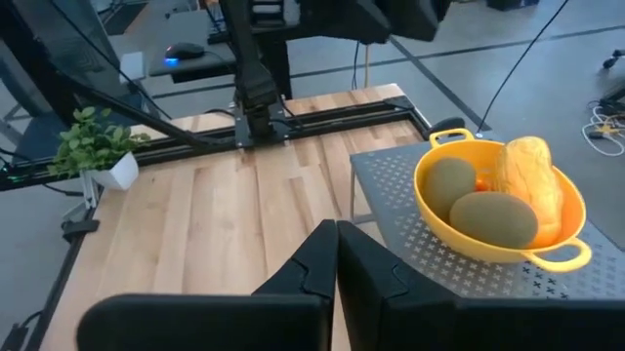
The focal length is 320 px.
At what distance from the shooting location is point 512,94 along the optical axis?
7.939 feet

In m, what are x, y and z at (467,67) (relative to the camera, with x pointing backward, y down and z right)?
(-2.785, -0.974, 1.390)

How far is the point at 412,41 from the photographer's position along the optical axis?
3297 millimetres

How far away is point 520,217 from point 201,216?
0.521 metres

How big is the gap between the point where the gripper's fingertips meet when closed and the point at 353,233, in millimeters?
17

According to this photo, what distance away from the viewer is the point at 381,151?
18.74 inches

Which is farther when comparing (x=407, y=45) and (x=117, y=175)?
(x=407, y=45)

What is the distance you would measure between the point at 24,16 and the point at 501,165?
0.736 m

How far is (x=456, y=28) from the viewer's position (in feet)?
11.336

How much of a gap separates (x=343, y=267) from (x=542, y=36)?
4.061m

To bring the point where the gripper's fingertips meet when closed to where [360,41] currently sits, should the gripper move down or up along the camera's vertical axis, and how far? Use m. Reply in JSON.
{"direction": "up", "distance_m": 0.113}

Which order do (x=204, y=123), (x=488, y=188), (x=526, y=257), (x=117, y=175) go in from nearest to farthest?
(x=526, y=257)
(x=488, y=188)
(x=117, y=175)
(x=204, y=123)

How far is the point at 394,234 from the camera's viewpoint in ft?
1.208

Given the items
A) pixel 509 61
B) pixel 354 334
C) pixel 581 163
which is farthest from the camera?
pixel 509 61

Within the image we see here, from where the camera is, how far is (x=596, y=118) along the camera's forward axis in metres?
2.116

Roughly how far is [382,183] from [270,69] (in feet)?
2.473

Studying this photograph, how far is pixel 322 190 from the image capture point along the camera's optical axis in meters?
0.638

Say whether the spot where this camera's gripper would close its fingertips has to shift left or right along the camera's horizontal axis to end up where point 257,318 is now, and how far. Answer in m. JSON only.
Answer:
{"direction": "left", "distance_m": 0.016}

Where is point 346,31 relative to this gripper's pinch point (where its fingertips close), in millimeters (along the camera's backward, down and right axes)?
(-117, -123, 15)

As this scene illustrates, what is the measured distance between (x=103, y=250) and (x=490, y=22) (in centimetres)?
418.4

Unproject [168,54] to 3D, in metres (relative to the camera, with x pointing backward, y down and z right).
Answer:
(-1.011, -0.397, -0.453)

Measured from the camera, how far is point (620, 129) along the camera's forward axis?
6.570ft

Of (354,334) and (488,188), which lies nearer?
(354,334)

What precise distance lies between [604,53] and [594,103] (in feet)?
3.146

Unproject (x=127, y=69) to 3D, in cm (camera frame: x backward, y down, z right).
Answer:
(-129.2, -44.5, -74.8)

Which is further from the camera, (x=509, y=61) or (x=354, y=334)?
(x=509, y=61)

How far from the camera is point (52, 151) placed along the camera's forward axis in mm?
1280
